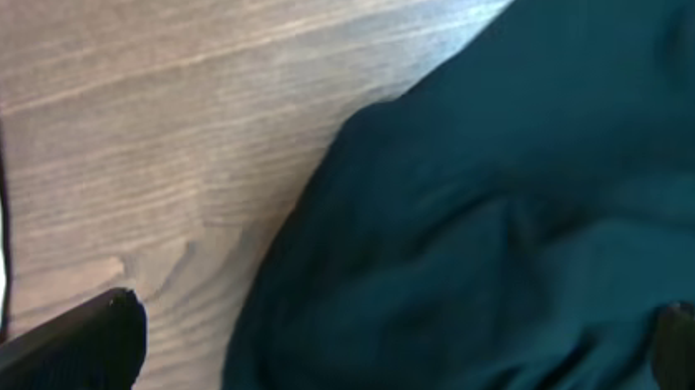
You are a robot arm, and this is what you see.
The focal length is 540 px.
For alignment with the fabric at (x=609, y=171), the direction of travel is right.
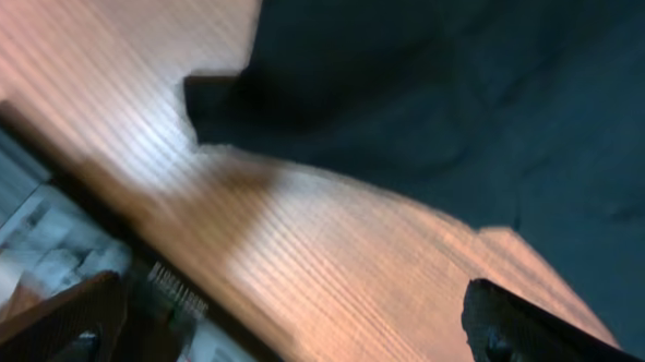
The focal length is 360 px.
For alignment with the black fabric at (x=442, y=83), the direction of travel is right.
